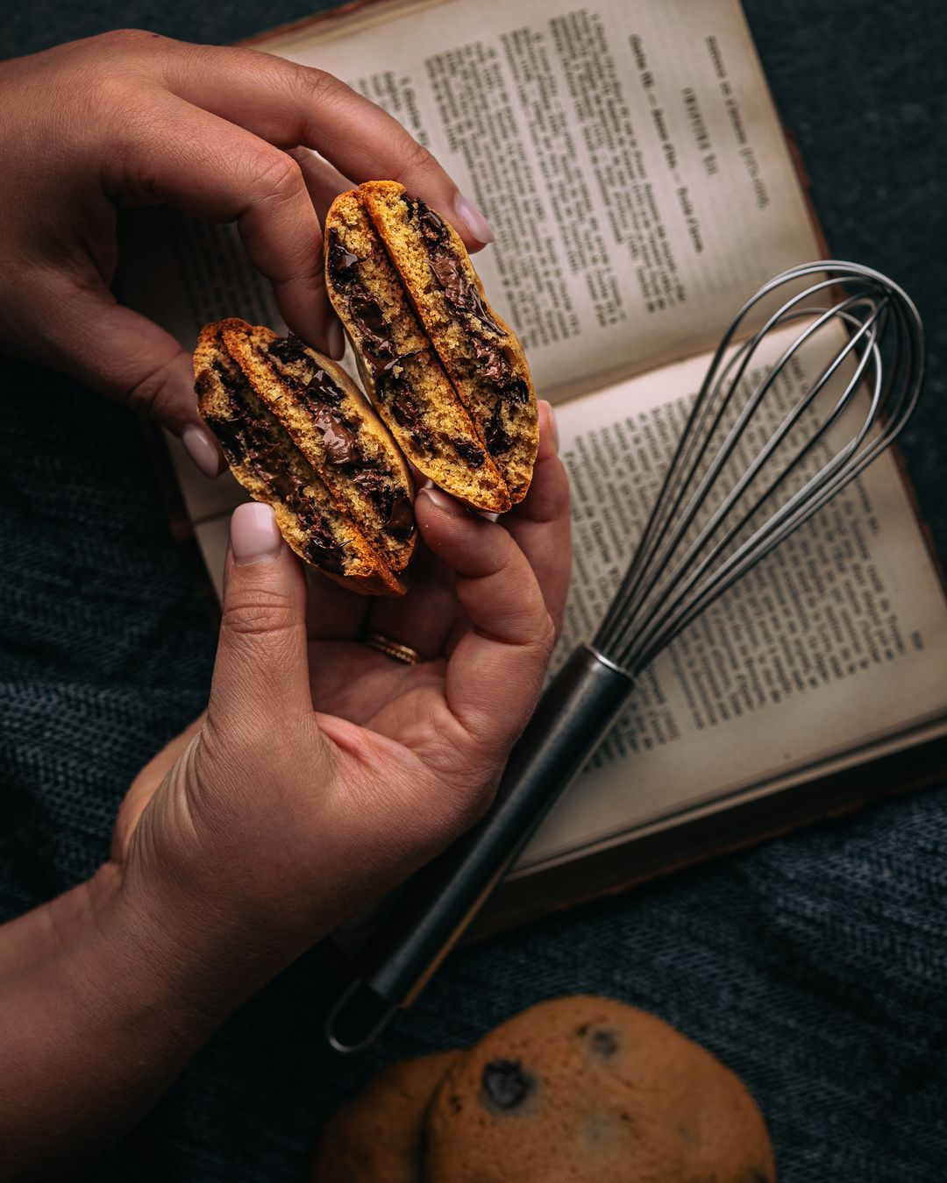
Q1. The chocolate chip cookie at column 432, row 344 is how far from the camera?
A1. 12.8 inches.

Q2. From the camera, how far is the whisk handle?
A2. 15.0 inches.

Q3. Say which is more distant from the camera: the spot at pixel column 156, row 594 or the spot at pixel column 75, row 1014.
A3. The spot at pixel column 156, row 594.

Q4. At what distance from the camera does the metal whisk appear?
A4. 15.3 inches.

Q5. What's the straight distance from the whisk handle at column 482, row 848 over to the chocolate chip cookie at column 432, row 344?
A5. 5.2 inches.

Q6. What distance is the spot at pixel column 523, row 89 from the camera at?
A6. 15.8 inches.

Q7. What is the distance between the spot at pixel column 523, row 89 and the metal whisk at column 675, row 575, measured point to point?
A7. 5.4 inches.

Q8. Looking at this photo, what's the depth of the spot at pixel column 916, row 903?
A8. 15.7 inches.

